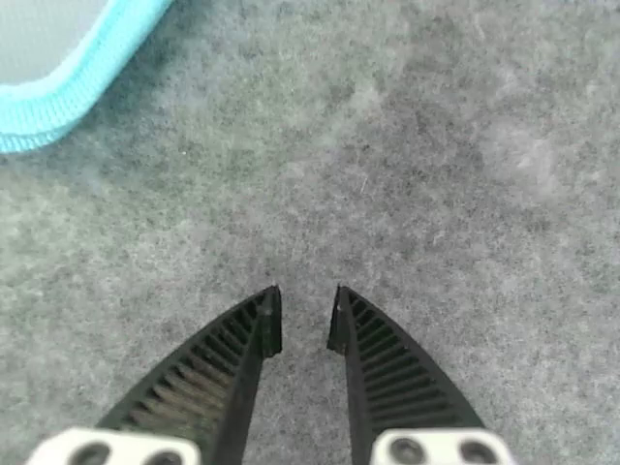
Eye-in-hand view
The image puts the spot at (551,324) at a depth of 15.6 cm.
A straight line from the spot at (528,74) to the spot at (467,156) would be 4.0 cm long.
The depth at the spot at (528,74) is 15.9 cm.
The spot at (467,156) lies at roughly 15.2 cm from the camera.
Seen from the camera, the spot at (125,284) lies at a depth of 12.8 cm.
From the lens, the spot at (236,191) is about 13.6 cm away.
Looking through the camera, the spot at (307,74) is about 14.2 cm away.
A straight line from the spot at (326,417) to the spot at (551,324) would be 8.6 cm long.
